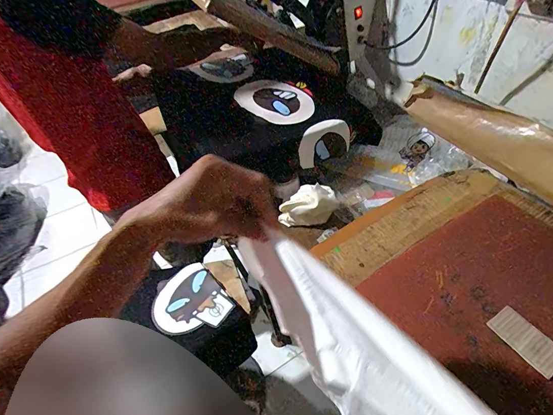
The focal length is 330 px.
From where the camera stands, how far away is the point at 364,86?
1.137 meters

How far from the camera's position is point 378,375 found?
0.220m

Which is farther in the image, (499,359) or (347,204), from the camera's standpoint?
(347,204)

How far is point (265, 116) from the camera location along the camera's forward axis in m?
0.866

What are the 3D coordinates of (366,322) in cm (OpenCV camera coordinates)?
(6.9, 8.8, 24.7)

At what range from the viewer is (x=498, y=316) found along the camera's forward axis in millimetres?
433

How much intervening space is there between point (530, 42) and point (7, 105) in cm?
124.8

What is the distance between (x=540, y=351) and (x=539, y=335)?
22 millimetres

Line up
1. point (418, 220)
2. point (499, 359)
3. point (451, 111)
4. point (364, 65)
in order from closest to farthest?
point (451, 111) → point (499, 359) → point (418, 220) → point (364, 65)

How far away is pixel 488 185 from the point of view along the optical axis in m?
0.628

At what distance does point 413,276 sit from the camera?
0.505m

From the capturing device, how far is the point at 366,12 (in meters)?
0.952

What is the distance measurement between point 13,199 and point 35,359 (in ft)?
6.464

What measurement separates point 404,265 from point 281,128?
51.2 centimetres

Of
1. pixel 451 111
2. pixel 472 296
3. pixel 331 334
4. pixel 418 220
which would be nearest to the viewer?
pixel 331 334

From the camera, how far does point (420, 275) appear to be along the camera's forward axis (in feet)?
1.648

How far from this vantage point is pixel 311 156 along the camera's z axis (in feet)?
2.809

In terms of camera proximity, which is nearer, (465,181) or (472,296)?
(472,296)

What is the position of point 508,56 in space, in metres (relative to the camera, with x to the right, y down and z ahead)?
(0.510, -0.332, 0.681)

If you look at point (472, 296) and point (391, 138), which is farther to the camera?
point (391, 138)

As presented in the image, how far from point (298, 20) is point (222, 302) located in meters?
0.873

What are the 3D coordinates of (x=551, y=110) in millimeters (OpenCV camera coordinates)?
(577, -203, 642)

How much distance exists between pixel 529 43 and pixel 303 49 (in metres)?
0.681
